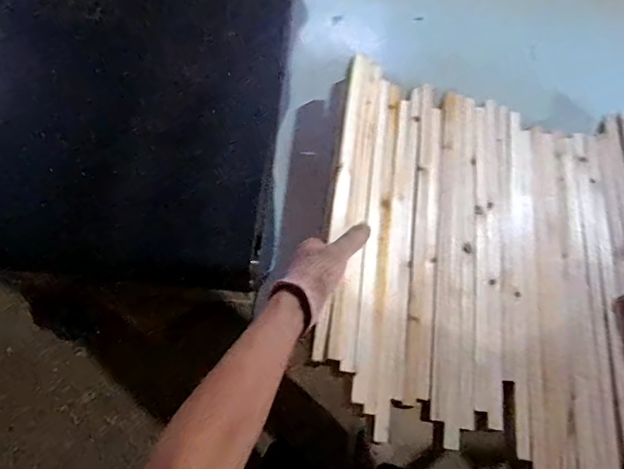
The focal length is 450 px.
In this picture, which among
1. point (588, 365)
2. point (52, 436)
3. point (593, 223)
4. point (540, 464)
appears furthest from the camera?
point (52, 436)

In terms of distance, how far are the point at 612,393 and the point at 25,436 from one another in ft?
4.98

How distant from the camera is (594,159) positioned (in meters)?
0.67

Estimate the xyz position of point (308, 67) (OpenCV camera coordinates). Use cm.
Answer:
(-0.7, -28.8, 77.9)

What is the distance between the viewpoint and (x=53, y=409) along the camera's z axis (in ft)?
4.54

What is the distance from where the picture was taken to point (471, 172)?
0.66 m

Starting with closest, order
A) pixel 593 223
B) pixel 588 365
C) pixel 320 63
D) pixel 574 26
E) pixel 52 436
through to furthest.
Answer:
pixel 588 365 → pixel 593 223 → pixel 320 63 → pixel 574 26 → pixel 52 436

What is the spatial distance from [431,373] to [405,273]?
128 mm

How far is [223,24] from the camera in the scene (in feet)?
3.13

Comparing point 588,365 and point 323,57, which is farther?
point 323,57

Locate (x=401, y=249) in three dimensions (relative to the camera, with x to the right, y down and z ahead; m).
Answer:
(0.119, 0.020, 0.596)

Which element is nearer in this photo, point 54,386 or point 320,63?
point 320,63

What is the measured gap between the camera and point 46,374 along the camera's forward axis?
4.602ft

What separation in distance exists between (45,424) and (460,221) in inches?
55.32

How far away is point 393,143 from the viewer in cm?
66.6

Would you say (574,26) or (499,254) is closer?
(499,254)

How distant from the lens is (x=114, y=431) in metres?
1.45

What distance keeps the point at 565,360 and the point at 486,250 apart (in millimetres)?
161

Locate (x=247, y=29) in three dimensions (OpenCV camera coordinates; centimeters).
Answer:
(-13.5, -43.3, 95.5)

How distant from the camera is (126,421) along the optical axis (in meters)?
1.46

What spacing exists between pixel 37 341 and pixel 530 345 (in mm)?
1440

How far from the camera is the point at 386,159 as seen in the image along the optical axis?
650mm

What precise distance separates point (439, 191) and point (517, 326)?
8.20 inches
